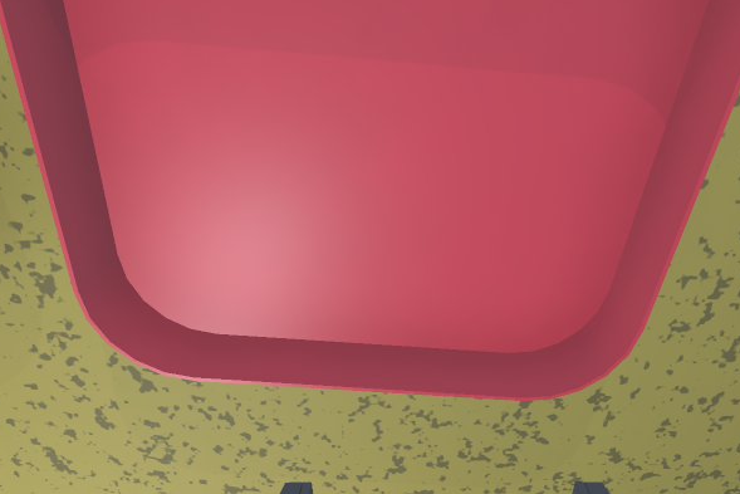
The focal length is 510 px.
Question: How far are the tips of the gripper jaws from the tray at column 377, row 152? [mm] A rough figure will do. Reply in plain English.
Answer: 166 mm from the fingertips.

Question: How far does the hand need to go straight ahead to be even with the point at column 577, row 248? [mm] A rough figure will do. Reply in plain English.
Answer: About 162 mm along the axis.

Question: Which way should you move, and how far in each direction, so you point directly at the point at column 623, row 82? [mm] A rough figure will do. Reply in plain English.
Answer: Approximately 90 mm to the right and 70 mm up.

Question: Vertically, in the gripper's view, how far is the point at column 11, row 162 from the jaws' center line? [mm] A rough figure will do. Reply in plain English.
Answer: Approximately 33 mm up.

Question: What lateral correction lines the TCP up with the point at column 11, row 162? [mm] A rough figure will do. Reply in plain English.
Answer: For the point at column 11, row 162: 199 mm to the left.

